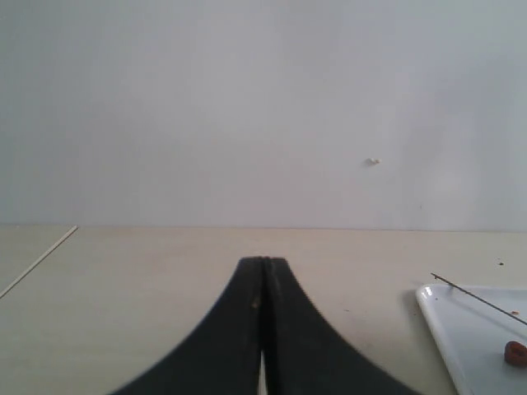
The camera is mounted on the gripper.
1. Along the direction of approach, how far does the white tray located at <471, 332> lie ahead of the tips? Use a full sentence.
The fingertips would draw level with the white tray located at <471, 332> after a forward move of 26 cm.
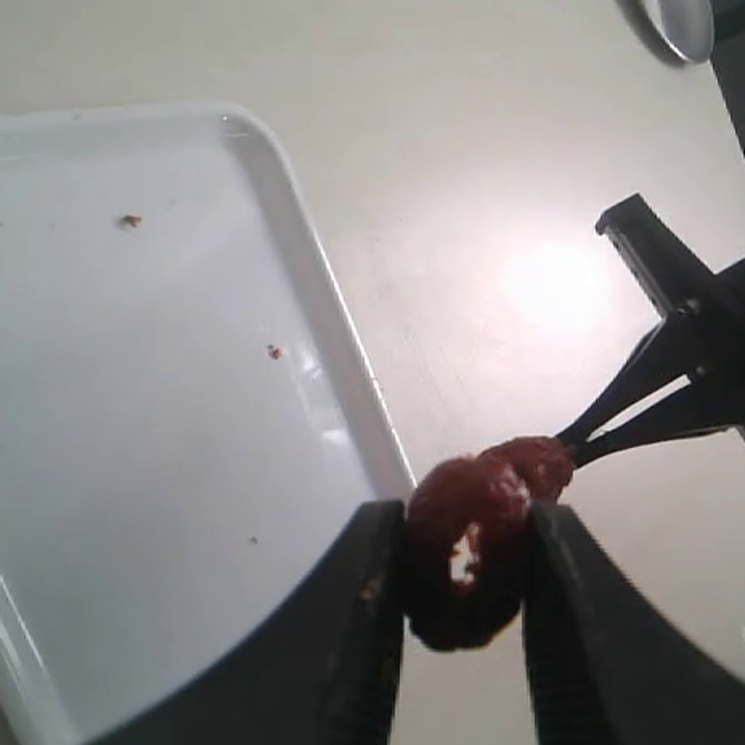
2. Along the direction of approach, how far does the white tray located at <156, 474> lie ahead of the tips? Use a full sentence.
The fingertips would draw level with the white tray located at <156, 474> after a forward move of 17 cm.
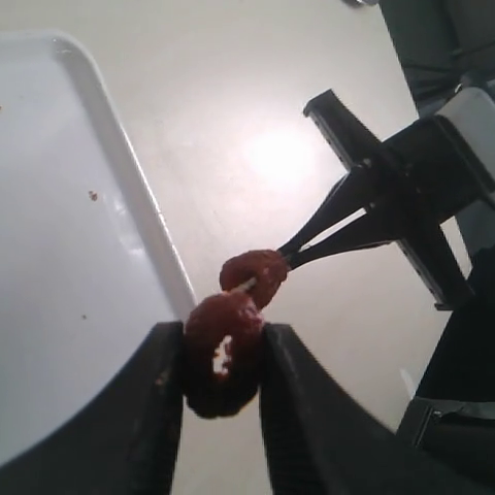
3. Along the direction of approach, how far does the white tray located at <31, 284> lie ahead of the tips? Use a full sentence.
The fingertips would draw level with the white tray located at <31, 284> after a forward move of 17 cm.
